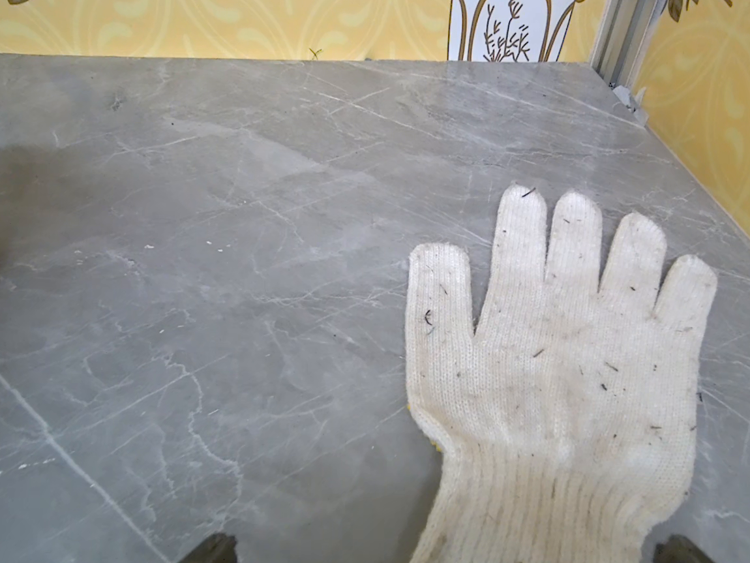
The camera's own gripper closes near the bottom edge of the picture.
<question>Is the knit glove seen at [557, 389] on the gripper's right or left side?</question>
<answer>right</answer>
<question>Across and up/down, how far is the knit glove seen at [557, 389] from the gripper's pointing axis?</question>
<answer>right by 0.050 m and down by 0.026 m</answer>
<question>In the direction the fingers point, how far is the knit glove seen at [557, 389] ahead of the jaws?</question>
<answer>0.092 m</answer>
